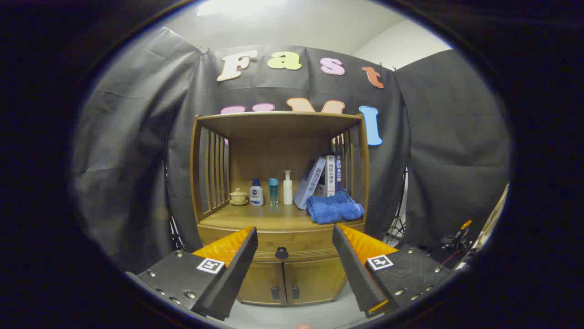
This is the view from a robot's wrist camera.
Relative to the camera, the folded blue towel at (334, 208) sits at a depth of 43.8 centimeters.
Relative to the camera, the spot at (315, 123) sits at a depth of 51.4 centimeters.
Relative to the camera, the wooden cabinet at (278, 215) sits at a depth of 53.4 centimeters.
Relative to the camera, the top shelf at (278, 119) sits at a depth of 46.9 centimeters.
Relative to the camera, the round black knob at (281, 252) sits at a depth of 36.5 centimeters.
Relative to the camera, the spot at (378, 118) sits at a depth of 87.3 centimeters.
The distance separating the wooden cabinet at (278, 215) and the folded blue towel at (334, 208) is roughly 21.6 centimeters.
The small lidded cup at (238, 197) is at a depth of 63.4 centimeters.
